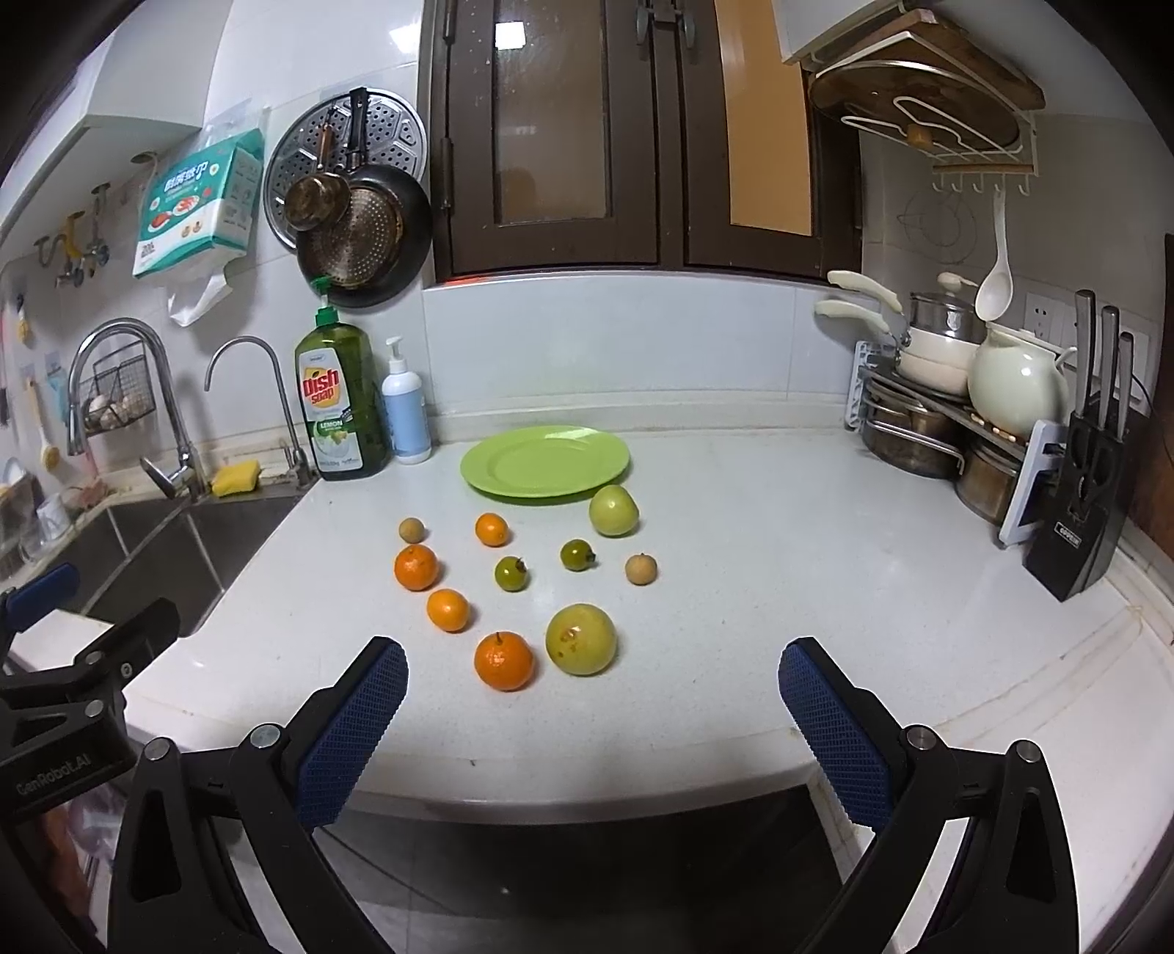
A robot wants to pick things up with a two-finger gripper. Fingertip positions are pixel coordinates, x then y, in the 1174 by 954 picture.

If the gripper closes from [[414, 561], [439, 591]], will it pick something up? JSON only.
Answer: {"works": true}

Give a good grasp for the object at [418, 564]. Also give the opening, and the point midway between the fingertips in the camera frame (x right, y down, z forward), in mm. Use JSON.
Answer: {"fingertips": [[395, 592], [442, 563]], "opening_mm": 55, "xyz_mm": [-158, 66, 388]}

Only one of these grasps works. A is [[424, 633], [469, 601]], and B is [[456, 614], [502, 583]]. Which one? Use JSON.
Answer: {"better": "A", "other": "finger_hits_object"}

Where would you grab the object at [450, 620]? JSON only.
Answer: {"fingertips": [[427, 638], [473, 602]]}

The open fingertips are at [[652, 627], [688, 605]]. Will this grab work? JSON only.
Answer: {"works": false, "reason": "misses"}

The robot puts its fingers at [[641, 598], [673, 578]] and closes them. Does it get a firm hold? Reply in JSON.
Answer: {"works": false, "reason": "misses"}

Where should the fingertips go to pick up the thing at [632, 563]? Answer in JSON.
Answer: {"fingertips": [[614, 573], [668, 578]]}

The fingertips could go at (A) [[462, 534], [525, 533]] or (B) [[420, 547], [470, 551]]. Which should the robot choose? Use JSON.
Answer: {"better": "A", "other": "misses"}

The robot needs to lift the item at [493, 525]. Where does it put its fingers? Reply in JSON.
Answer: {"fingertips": [[473, 533], [514, 542]]}

